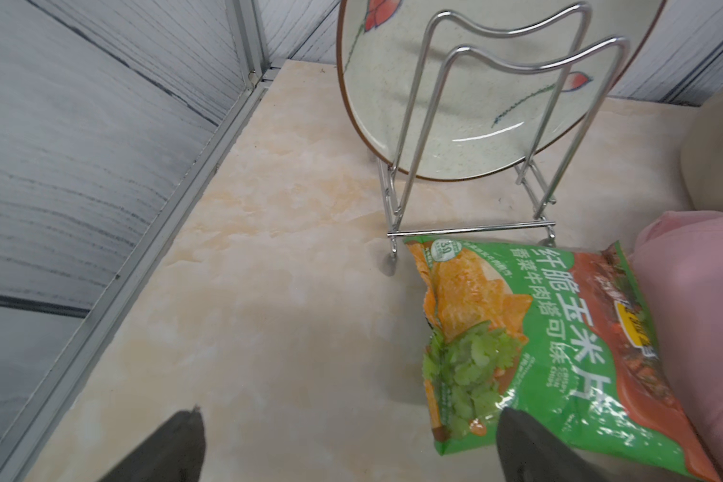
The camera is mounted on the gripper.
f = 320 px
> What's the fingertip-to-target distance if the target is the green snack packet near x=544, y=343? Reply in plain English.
Right now, the green snack packet near x=544, y=343 is 11.3 cm from the gripper tips.
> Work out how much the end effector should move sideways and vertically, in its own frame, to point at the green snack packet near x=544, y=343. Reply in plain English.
Aligning the claw with the green snack packet near x=544, y=343 in the gripper's own frame takes 9.7 cm to the right and 2.3 cm down.
